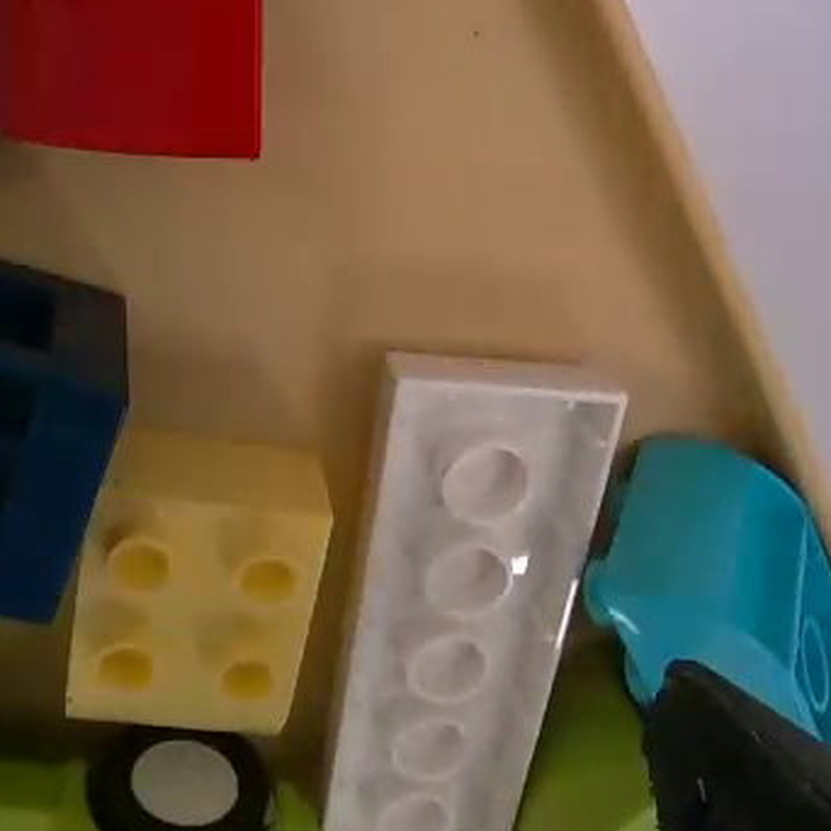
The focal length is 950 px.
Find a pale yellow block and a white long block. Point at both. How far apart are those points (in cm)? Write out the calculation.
Pale yellow block: at (198, 581), depth ~ 12.9 cm
White long block: at (465, 618), depth ~ 14.4 cm
Offset across the image ~ 4.0 cm
Depth offset = 14.4 - 12.9 = 1.5 cm
Distance = sqrt(offset across the image**2 + depth offset**2) = sqrt(4.0**2 + 1.5**2) = 4.3 cm
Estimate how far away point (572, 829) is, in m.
0.147
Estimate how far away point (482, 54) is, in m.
0.123
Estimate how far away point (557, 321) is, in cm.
13.9
